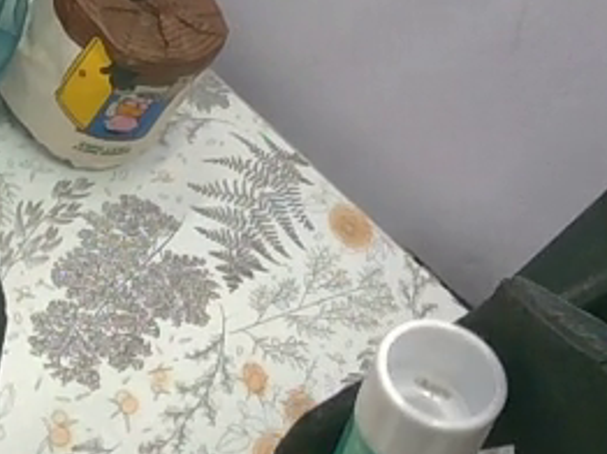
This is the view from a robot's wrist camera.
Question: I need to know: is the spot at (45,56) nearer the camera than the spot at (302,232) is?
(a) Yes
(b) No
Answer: (a) Yes

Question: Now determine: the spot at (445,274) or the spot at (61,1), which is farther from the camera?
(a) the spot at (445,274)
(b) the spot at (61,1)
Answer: (a) the spot at (445,274)

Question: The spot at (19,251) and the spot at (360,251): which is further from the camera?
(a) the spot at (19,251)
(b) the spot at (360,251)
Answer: (b) the spot at (360,251)

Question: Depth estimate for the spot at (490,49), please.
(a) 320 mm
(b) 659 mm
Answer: (b) 659 mm

